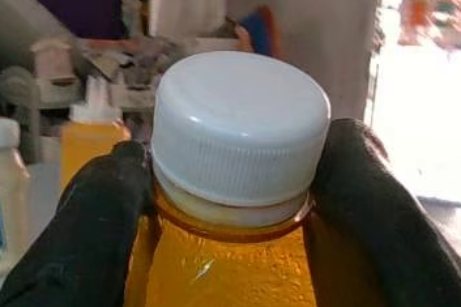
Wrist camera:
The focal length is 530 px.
Prompt: Judging by the image, how wide do you think the white cap located at (242, 118) is, in cm?
Response: 2.6 centimeters.

Prompt: Depth reading at the white cap located at (242, 118), in cm?
Response: 7.4 centimeters.

